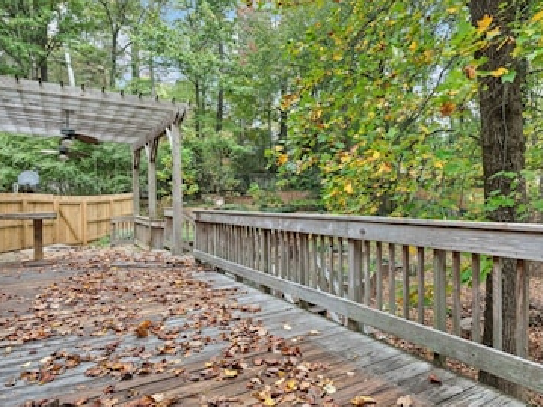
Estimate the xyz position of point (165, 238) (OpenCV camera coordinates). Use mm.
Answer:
(-2335, 805, 9443)

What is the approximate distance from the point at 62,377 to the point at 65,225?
38.8 feet

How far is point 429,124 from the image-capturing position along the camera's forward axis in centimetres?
364

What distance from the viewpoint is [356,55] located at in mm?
4243

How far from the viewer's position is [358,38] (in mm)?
3965

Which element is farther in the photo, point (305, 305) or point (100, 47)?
point (100, 47)

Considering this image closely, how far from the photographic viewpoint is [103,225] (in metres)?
14.8

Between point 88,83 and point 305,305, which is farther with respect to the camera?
point 88,83

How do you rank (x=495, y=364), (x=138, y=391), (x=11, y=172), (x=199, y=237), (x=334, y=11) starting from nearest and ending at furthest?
(x=495, y=364) → (x=138, y=391) → (x=334, y=11) → (x=199, y=237) → (x=11, y=172)

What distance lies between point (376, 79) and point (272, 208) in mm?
11515

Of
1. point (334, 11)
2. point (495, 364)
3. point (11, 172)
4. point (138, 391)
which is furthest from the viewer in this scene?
point (11, 172)

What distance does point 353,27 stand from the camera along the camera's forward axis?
3829 mm

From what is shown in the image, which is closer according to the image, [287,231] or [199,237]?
[287,231]

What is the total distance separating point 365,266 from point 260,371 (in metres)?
1.13

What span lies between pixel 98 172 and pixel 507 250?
18.2 metres

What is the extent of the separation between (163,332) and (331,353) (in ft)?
4.82

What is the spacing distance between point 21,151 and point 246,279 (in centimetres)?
1417

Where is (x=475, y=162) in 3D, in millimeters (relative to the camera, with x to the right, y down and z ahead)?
(2359, -478, 4178)

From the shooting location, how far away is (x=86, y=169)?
692 inches

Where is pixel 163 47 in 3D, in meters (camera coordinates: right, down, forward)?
(-3.86, -5.82, 15.29)

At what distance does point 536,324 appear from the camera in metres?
5.71

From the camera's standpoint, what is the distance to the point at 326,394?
2.23 m

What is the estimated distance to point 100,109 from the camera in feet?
26.7
